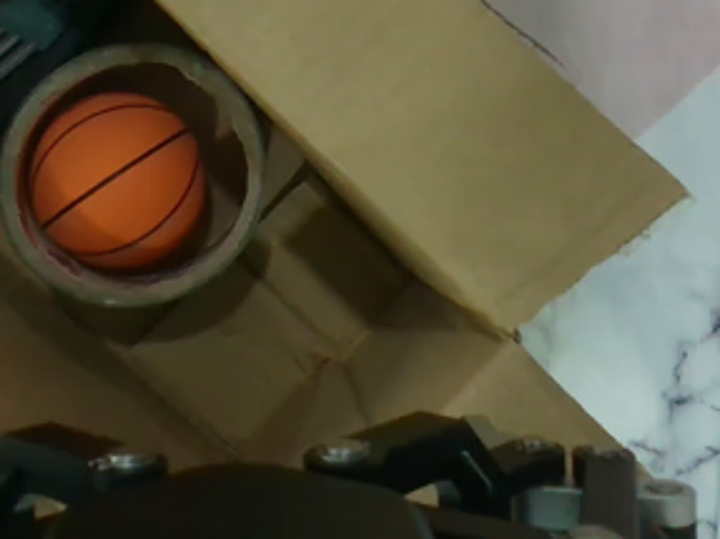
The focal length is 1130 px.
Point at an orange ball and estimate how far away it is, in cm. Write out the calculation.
Location: (116, 169)
Edge pixels: (55, 119), (181, 245)
Apparent span = sqrt((181 - 55)**2 + (245 - 119)**2) = 178 px
True span ~ 5.8 cm
Distance from the camera = focal length * true span / apparent span = 1130 * 5.8 / 178 = 36.8 cm
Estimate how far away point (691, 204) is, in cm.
42.5
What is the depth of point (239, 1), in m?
0.27
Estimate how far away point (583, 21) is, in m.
0.42
